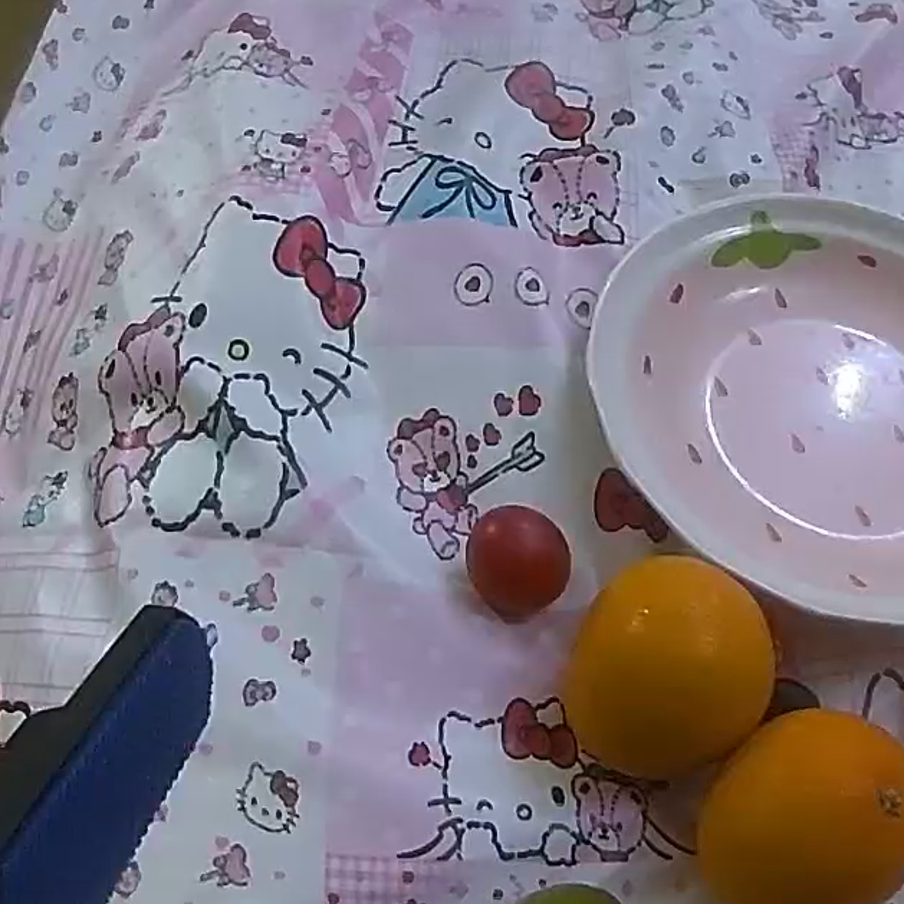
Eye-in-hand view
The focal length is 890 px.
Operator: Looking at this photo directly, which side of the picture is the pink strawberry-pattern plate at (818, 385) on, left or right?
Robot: right
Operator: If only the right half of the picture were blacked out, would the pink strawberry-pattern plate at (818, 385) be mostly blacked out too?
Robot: yes
